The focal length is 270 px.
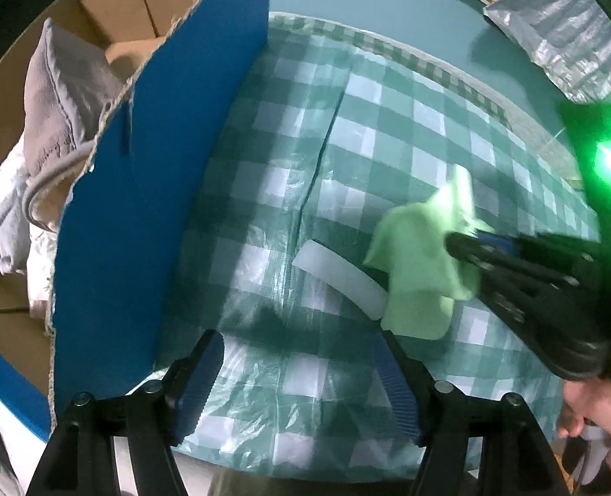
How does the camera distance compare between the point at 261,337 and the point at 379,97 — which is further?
the point at 379,97

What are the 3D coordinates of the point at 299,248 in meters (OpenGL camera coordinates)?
(-0.004, -0.001, -0.174)

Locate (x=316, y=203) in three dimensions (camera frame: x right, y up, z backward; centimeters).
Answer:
(0.8, 3.0, -18.0)

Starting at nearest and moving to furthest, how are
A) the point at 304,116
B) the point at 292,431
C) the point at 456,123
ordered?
the point at 292,431, the point at 304,116, the point at 456,123

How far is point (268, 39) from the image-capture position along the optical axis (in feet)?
0.651

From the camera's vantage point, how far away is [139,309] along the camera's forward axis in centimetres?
11.6

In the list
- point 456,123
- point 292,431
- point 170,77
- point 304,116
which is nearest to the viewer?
point 170,77

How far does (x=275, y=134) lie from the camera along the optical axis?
7.25 inches

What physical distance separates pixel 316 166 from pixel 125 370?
17.9cm

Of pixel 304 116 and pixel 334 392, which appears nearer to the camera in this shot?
pixel 334 392

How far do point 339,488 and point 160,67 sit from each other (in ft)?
0.940

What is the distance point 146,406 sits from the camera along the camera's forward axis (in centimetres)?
5.6

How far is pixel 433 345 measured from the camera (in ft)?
0.585

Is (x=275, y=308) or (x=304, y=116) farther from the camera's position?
(x=304, y=116)

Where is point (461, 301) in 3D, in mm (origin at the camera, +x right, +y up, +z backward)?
(129, -43, -188)

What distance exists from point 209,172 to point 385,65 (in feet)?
0.663

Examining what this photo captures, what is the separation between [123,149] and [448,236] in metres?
0.166

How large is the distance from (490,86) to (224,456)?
3.580 ft

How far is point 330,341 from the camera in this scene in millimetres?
167

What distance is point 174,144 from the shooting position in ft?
0.357

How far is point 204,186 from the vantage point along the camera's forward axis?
171 millimetres

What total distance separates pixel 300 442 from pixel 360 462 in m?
0.056

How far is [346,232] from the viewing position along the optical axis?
7.10 inches
